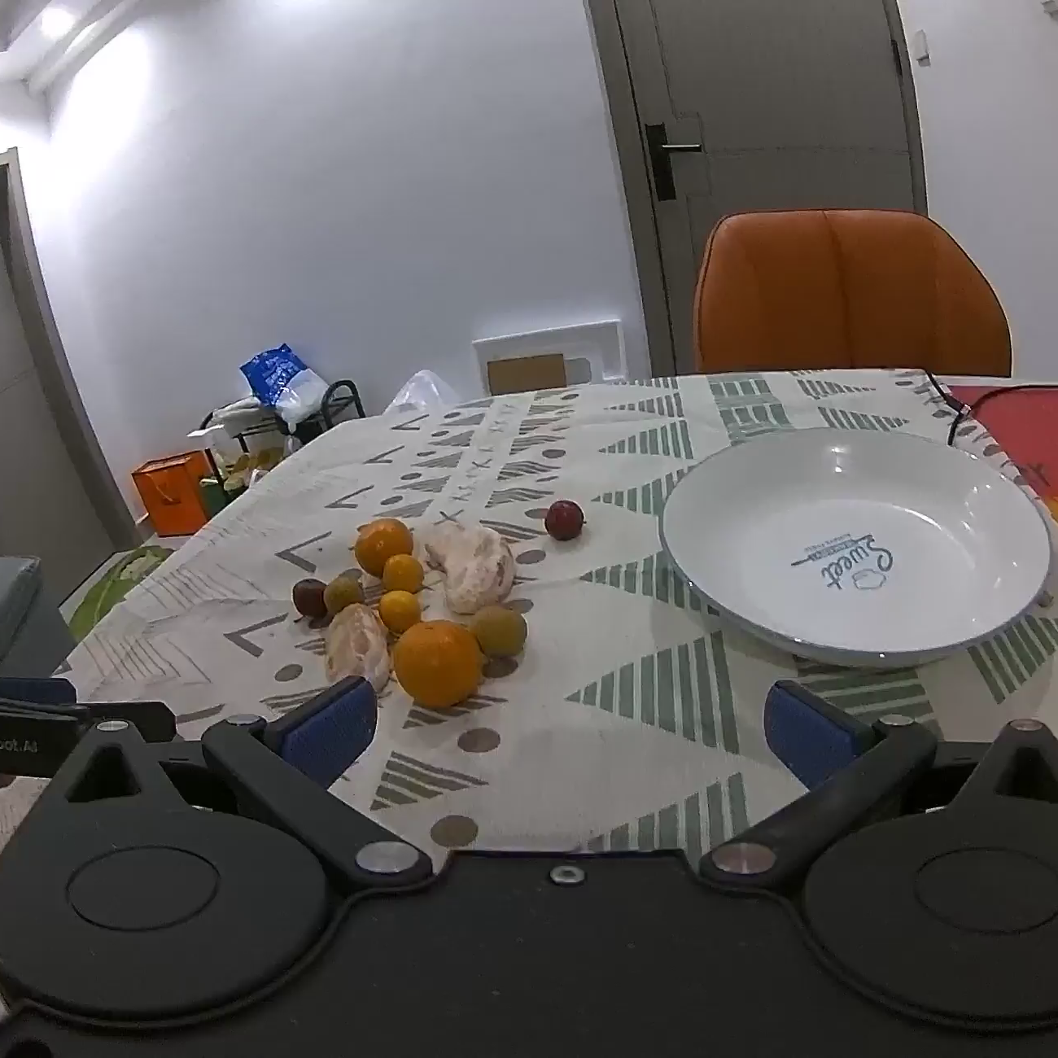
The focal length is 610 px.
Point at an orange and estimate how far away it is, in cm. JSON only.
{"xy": [439, 659], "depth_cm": 26.5}
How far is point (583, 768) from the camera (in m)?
0.233
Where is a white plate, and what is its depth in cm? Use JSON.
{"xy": [864, 548], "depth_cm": 31.3}
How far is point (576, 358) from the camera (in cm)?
182.0
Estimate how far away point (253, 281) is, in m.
1.855
